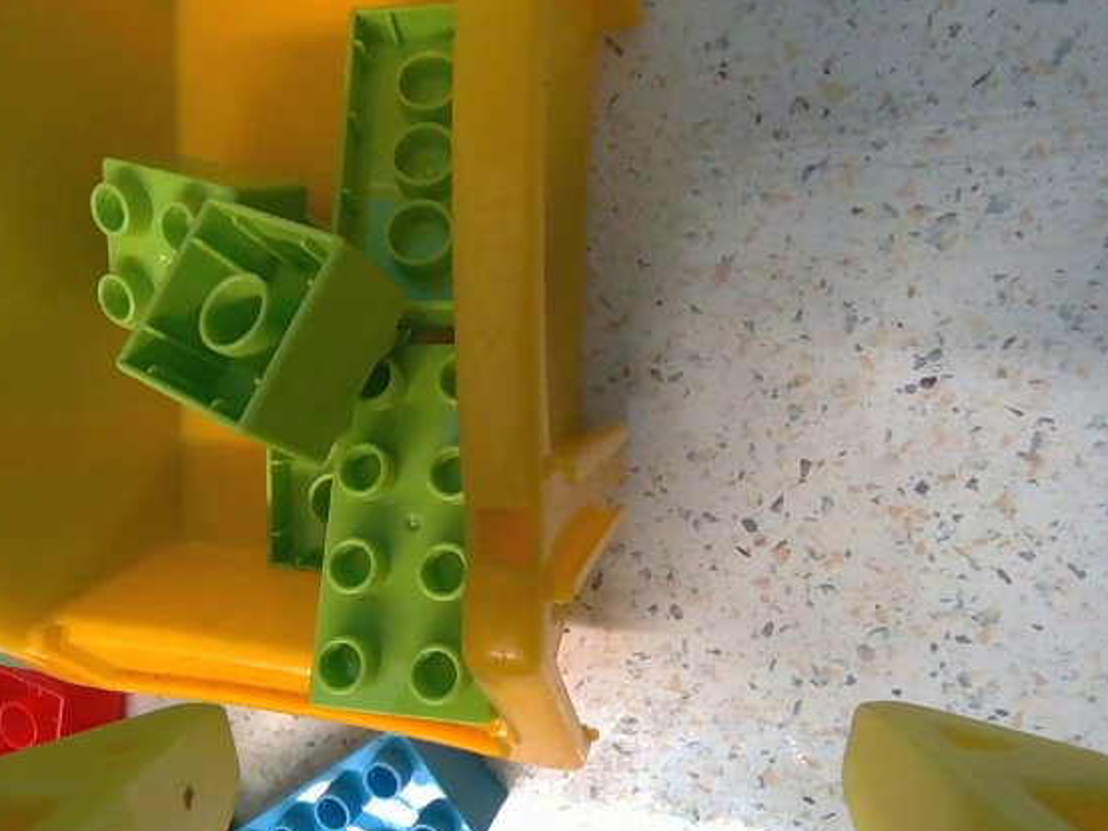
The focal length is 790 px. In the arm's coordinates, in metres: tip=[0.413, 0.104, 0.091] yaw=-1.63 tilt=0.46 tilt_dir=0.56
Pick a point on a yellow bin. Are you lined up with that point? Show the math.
Yellow bin: pixel (75, 523)
Where the gripper would land: (566, 695)
Offset right in the image ≈ -0.111 m
Offset up in the image ≈ 0.014 m
Image right, in the arm's axes = (cos(yaw), sin(yaw)) = (cos(-1.63), sin(-1.63)) = (-0.059, -0.998)
Image up, in the arm's axes = (-sin(yaw), cos(yaw)) = (0.998, -0.059)
Move = offset right × image right + offset up × image up = -0.111 × (-0.059, -0.998) + 0.014 × (0.998, -0.059) = (0.021, 0.110) m
Target = tip + move = (0.413, 0.104) + (0.021, 0.110) = (0.434, 0.214) m
Length of the move = √(0.021² + 0.110²) = 0.112 m
Lined up (within 0.02 m)? 0.112 ≥ 0.02, so no
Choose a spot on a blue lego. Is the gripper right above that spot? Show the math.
Blue lego: pixel (399, 807)
Where the gripper would land: (566, 695)
Offset right in the image ≈ -0.050 m
Offset up in the image ≈ -0.051 m
Image right, in the arm's axes = (cos(yaw), sin(yaw)) = (cos(-1.63), sin(-1.63)) = (-0.059, -0.998)
Image up, in the arm's axes = (-sin(yaw), cos(yaw)) = (0.998, -0.059)
Move = offset right × image right + offset up × image up = -0.050 × (-0.059, -0.998) + (-0.051) × (0.998, -0.059) = (-0.048, 0.053) m
Target = tip + move = (0.413, 0.104) + (-0.048, 0.053) = (0.365, 0.157) m
Length of the move = √((-0.048)² + 0.053²) = 0.072 m
Lined up (within 0.02 m)? 0.072 ≥ 0.02, so no
